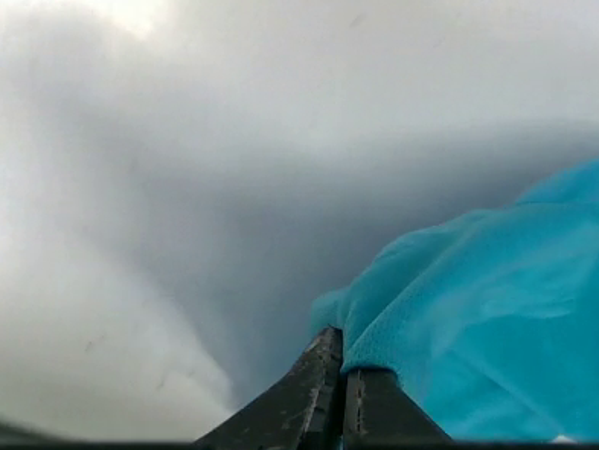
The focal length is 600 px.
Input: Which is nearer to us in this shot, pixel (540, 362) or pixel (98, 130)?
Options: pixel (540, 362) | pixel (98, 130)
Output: pixel (98, 130)
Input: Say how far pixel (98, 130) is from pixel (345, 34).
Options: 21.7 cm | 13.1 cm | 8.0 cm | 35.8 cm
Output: 13.1 cm
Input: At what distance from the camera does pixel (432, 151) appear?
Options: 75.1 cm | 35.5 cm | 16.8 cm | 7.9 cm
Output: 35.5 cm
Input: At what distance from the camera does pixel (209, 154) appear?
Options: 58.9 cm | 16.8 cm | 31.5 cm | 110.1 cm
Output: 31.5 cm
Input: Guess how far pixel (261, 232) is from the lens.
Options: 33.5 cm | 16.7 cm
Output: 33.5 cm
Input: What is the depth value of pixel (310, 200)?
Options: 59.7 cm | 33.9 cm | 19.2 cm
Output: 33.9 cm
